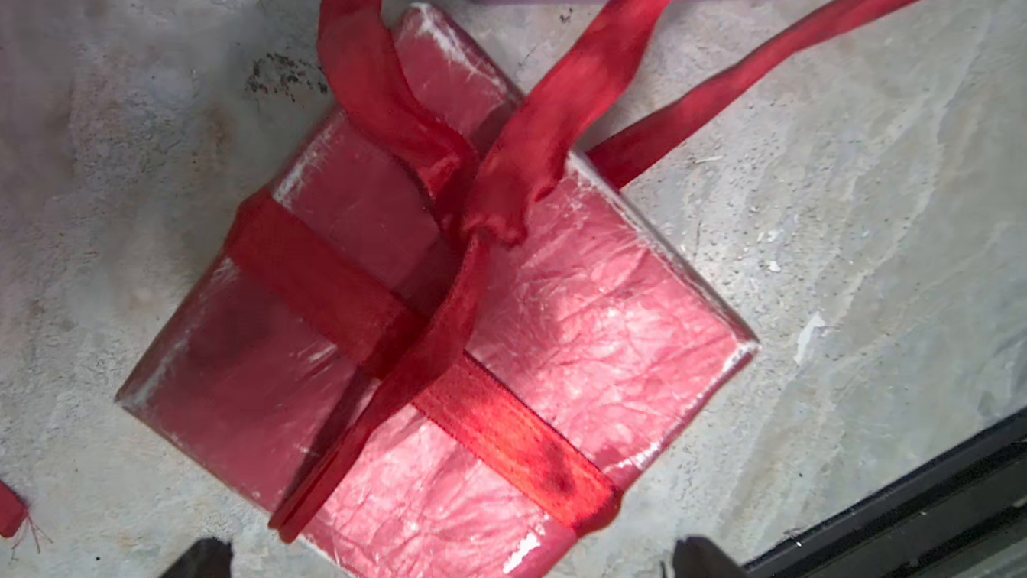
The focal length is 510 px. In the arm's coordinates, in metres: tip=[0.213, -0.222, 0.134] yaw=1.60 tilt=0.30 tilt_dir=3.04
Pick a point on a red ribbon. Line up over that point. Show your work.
Red ribbon: pixel (600, 59)
Where the gripper would land: (443, 419)
Gap right in the picture ~ 0.042 m
Gap up in the picture ~ 0.093 m
Picture right, in the arm's axes = (cos(yaw), sin(yaw)) = (cos(1.60), sin(1.60)) = (-0.029, 1.000)
Picture up, in the arm's axes = (-sin(yaw), cos(yaw)) = (-1.000, -0.029)
Move = gap right * picture right + gap up * picture up = 0.042 * (-0.029, 1.000) + 0.093 * (-1.000, -0.029) = (-0.094, 0.039) m
Target = tip + move = (0.213, -0.222) + (-0.094, 0.039) = (0.119, -0.183) m
Distance to move = sqrt((-0.094)**2 + 0.039**2) = 0.102 m
Already lined up (within 0.02 m)? 0.102 >= 0.02, so no
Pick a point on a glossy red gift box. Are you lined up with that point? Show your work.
Glossy red gift box: pixel (567, 305)
Where the gripper would land: (443, 419)
Gap right in the picture ~ 0.035 m
Gap up in the picture ~ 0.031 m
Picture right, in the arm's axes = (cos(yaw), sin(yaw)) = (cos(1.60), sin(1.60)) = (-0.029, 1.000)
Picture up, in the arm's axes = (-sin(yaw), cos(yaw)) = (-1.000, -0.029)
Move = gap right * picture right + gap up * picture up = 0.035 * (-0.029, 1.000) + 0.031 * (-1.000, -0.029) = (-0.032, 0.034) m
Target = tip + move = (0.213, -0.222) + (-0.032, 0.034) = (0.181, -0.188) m
Distance to move = sqrt((-0.032)**2 + 0.034**2) = 0.047 m
Lined up (within 0.02 m)? 0.047 >= 0.02, so no
